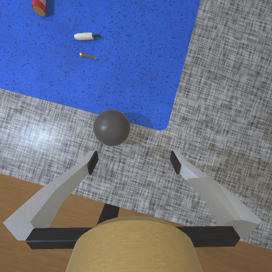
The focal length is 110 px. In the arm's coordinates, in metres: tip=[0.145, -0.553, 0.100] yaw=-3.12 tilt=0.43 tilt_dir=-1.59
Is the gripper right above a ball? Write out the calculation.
Ball: at (111, 127)
Going straight down, the gripper lands at: (133, 147)
Gap right in the image ≈ -0.029 m
Gap up in the image ≈ 0.033 m
Image right, in the arm's axes = (cos(yaw), sin(yaw)) = (cos(-3.12), sin(-3.12)) = (-1.000, -0.022)
Image up, in the arm's axes = (-sin(yaw), cos(yaw)) = (0.022, -1.000)
Move = gap right × image right + gap up × image up = -0.029 × (-1.000, -0.022) + 0.033 × (0.022, -1.000) = (0.030, -0.032) m
Target = tip + move = (0.145, -0.553) + (0.030, -0.032) = (0.175, -0.585) m
Distance to move = √(0.030² + (-0.032)²) = 0.044 m
Lined up (within 0.02 m)? 0.044 ≥ 0.02, so no
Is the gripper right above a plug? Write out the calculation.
Plug: at (85, 36)
Going straight down, the gripper lands at: (133, 147)
Gap right in the image ≈ -0.084 m
Gap up in the image ≈ 0.193 m
Image right, in the arm's axes = (cos(yaw), sin(yaw)) = (cos(-3.12), sin(-3.12)) = (-1.000, -0.022)
Image up, in the arm's axes = (-sin(yaw), cos(yaw)) = (0.022, -1.000)
Move = gap right × image right + gap up × image up = -0.084 × (-1.000, -0.022) + 0.193 × (0.022, -1.000) = (0.088, -0.191) m
Target = tip + move = (0.145, -0.553) + (0.088, -0.191) = (0.233, -0.744) m
Distance to move = √(0.088² + (-0.191)²) = 0.210 m
Lined up (within 0.02 m)? 0.210 ≥ 0.02, so no
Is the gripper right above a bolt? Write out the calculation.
Bolt: at (87, 56)
Going straight down, the gripper lands at: (133, 147)
Gap right in the image ≈ -0.083 m
Gap up in the image ≈ 0.162 m
Image right, in the arm's axes = (cos(yaw), sin(yaw)) = (cos(-3.12), sin(-3.12)) = (-1.000, -0.022)
Image up, in the arm's axes = (-sin(yaw), cos(yaw)) = (0.022, -1.000)
Move = gap right × image right + gap up × image up = -0.083 × (-1.000, -0.022) + 0.162 × (0.022, -1.000) = (0.087, -0.160) m
Target = tip + move = (0.145, -0.553) + (0.087, -0.160) = (0.232, -0.713) m
Distance to move = √(0.087² + (-0.160)²) = 0.182 m
Lined up (within 0.02 m)? 0.182 ≥ 0.02, so no
